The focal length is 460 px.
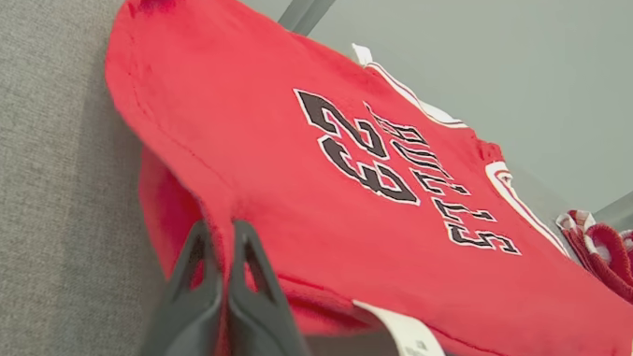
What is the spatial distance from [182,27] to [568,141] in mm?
1023

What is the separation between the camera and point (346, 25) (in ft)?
2.595

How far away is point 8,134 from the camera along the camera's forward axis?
15.2 centimetres

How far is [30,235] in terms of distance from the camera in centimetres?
13.6

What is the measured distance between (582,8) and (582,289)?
2.257 feet

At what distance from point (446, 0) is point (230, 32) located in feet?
1.931

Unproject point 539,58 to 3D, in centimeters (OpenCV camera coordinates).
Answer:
(37.8, -20.8, 92.3)

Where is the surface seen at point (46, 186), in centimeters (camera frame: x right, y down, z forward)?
(-9.8, 0.2, 15.0)

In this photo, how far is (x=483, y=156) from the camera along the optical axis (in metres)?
0.480

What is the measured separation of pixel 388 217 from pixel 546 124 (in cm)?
89.2

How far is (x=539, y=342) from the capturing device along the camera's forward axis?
0.830ft

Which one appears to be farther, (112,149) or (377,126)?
(377,126)

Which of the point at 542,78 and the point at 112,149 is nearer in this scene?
the point at 112,149

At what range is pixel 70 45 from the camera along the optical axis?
0.204m

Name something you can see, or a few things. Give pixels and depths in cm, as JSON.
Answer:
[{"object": "garment", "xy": [316, 170], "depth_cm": 25.1}]

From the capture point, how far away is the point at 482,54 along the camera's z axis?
889 millimetres

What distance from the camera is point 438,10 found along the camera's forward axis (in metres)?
0.811

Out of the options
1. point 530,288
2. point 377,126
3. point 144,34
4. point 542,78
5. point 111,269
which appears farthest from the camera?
point 542,78
